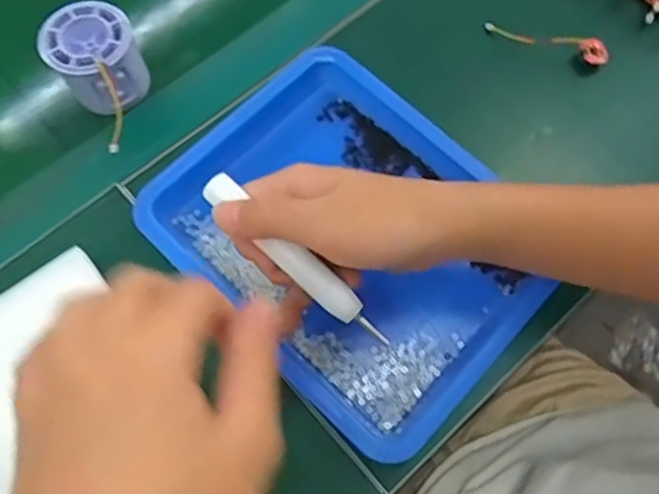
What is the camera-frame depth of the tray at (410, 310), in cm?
38.4
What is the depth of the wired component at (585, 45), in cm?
44.5
